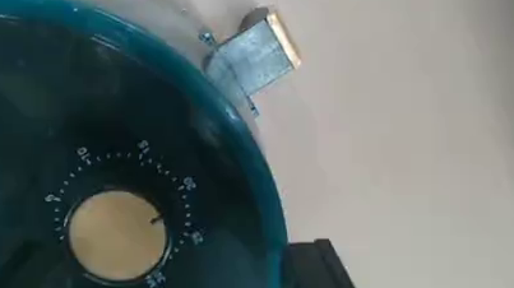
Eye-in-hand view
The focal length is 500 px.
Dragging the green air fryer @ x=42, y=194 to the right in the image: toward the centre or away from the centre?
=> toward the centre
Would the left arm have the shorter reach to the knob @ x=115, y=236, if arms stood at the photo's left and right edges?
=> yes
